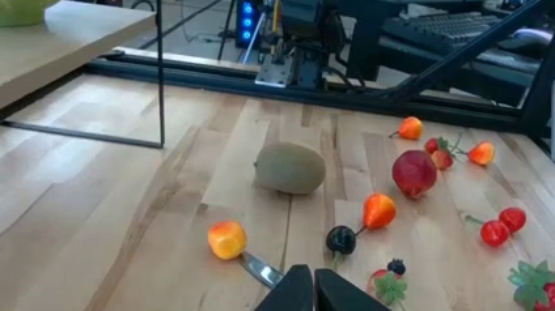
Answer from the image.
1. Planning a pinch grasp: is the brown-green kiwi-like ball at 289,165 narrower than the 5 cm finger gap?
No
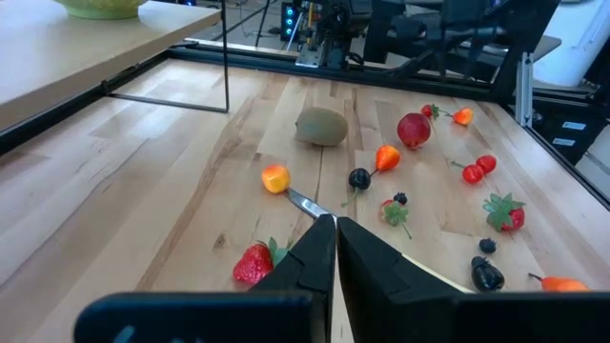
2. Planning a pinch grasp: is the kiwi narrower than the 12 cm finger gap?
Yes
